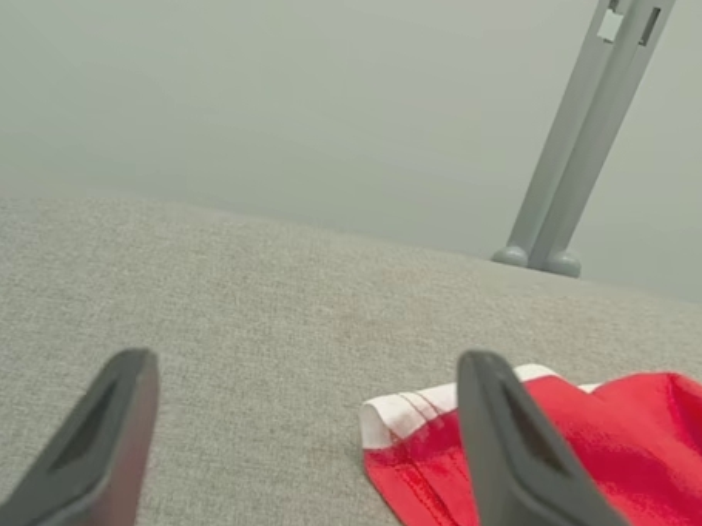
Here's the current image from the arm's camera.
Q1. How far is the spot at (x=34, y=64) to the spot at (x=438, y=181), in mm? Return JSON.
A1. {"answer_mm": 401}

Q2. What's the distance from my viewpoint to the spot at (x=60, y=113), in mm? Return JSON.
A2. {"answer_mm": 707}

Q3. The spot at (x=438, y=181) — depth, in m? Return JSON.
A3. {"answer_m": 0.776}

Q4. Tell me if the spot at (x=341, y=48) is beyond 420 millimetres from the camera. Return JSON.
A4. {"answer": true}

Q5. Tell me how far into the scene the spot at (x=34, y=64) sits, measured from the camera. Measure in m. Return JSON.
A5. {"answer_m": 0.685}

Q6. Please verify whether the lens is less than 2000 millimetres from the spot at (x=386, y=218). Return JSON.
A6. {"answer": true}

